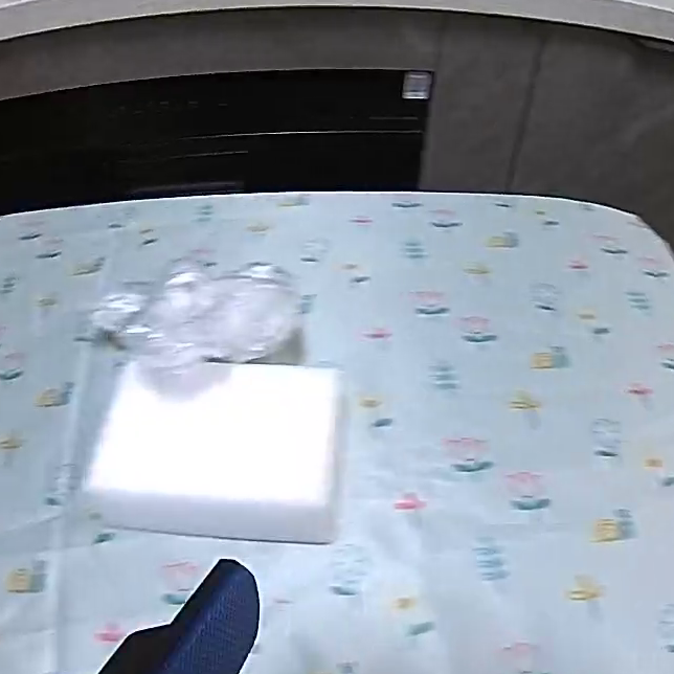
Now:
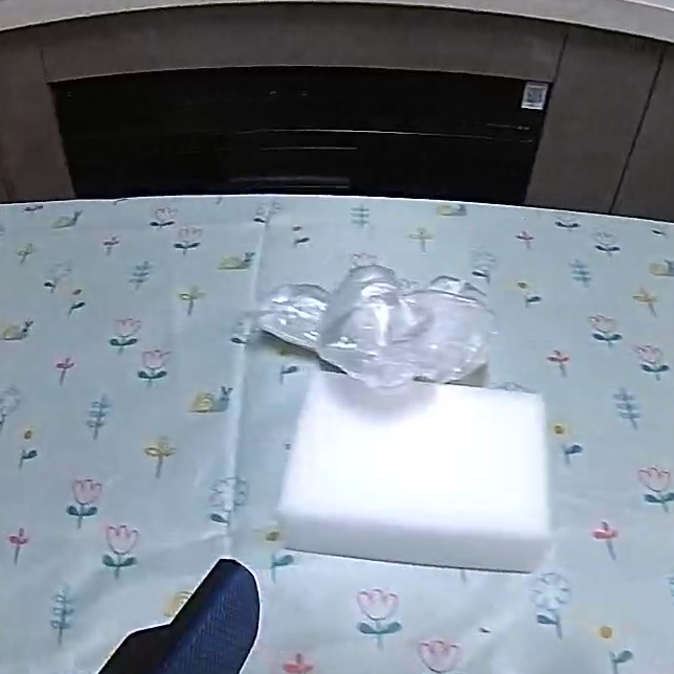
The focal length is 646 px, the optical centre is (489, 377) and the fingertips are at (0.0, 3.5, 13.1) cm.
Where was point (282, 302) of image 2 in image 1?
[113, 299]
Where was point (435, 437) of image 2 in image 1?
[227, 414]
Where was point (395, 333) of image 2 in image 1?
[185, 317]
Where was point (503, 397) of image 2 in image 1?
[299, 373]
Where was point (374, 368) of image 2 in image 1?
[157, 350]
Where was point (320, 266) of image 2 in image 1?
[162, 264]
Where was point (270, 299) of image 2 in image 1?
[105, 298]
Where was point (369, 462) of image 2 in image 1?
[165, 440]
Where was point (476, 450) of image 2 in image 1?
[265, 424]
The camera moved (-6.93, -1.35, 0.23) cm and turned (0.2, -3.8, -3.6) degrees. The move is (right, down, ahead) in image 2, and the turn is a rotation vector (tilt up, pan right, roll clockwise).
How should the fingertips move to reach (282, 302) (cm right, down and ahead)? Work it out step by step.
Same point in image 1: (113, 299)
Lens distortion: too large to triangulate
Depth ≈ 28.8 cm
Right of the camera ≈ -9.6 cm
Down from the camera ≈ -3.5 cm
Offset = (right, down, depth) - fingertips = (-9.6, -3.5, 28.8) - (0.0, 3.5, 13.1) = (-9.6, -7.0, 15.7) cm
Between the fingers? no
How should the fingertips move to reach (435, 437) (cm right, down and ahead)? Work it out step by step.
Same point in image 1: (227, 414)
Lens distortion: too large to triangulate
Depth ≈ 25.1 cm
Right of the camera = (x - centre x) × depth / focal length = (435 - 489) × 25.1 / 646 = -2.1 cm
Down from the camera = (y - centre y) × depth / focal length = (437 - 377) × 25.1 / 646 = 2.3 cm
Offset = (right, down, depth) - fingertips = (-2.1, 2.3, 25.1) - (0.0, 3.5, 13.1) = (-2.1, -1.2, 12.0) cm
Between the fingers? no
